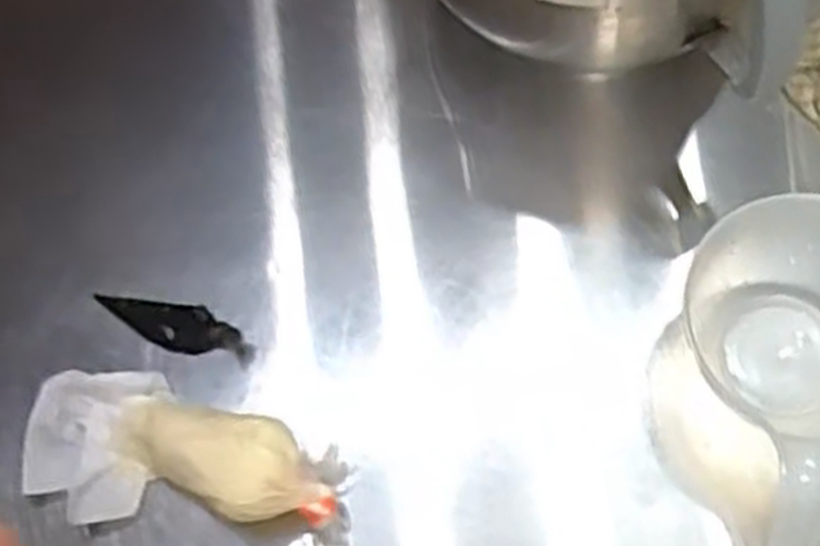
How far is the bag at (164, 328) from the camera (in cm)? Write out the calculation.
Opposite edges: (94, 295), (253, 355)
Physical size: about 9.2 cm
Apparent size = sqrt((253 - 94)^2 + (355 - 295)^2) = 170 px
Focal length: about 1060 px
Depth = focal length * physical size / apparent size = 1060 * 9.2 / 170 = 57.4 cm
